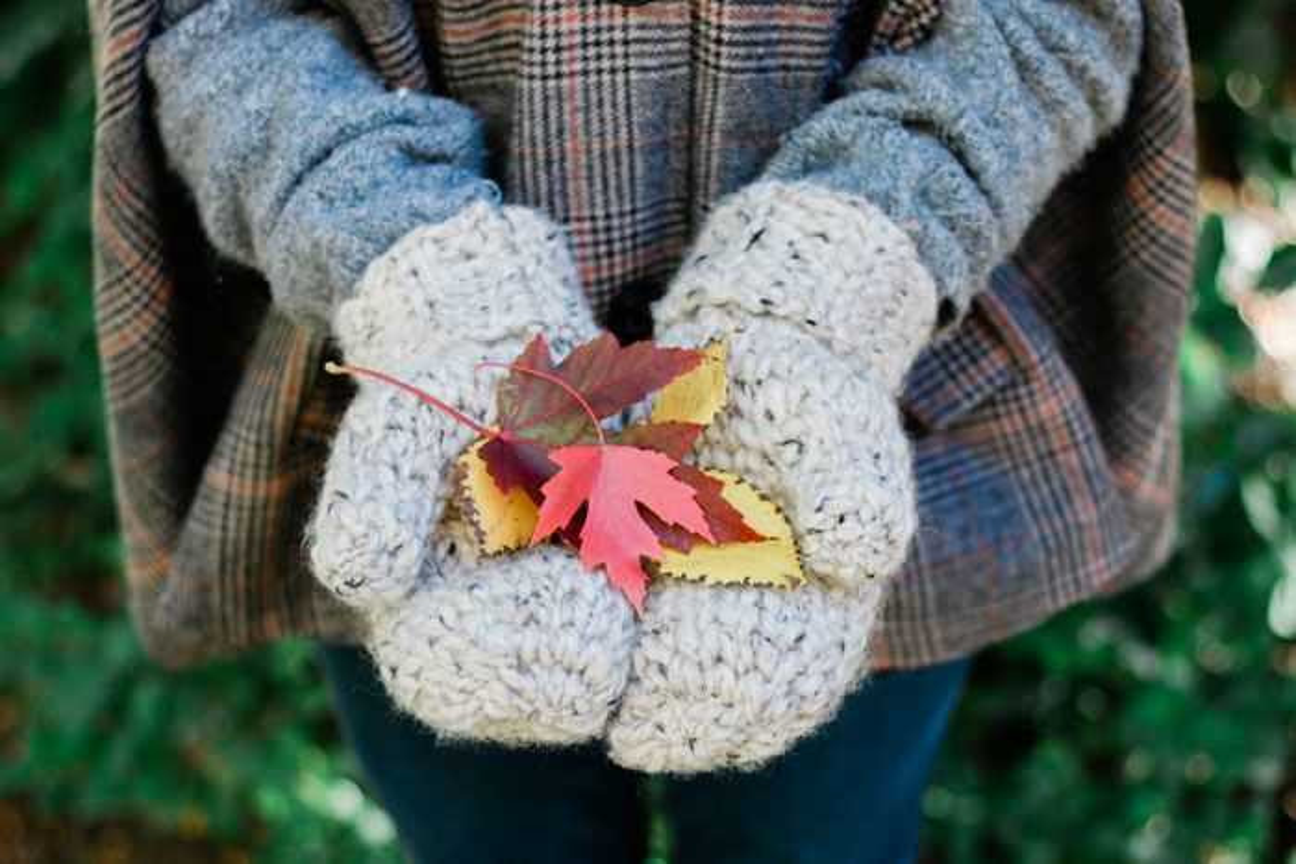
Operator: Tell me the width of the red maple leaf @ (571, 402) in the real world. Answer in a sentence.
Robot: My estimate is 7.7 cm.
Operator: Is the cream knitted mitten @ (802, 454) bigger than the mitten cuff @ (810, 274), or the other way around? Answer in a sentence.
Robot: my pick is the cream knitted mitten
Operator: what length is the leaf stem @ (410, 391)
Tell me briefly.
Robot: 7.6 cm.
